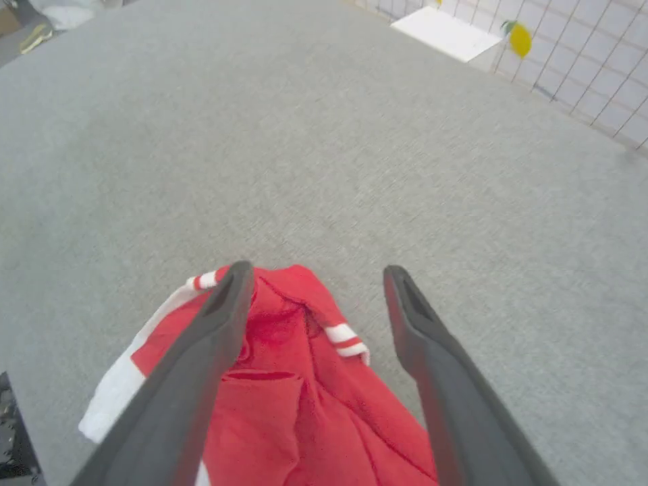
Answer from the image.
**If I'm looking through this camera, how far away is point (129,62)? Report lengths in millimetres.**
~356 millimetres.

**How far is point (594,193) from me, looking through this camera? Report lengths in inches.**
~9.9 inches.

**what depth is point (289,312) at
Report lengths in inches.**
~6.5 inches.

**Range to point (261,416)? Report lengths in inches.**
~5.1 inches.

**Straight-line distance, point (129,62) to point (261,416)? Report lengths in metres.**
~0.403 metres.

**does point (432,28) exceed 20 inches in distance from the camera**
Yes.

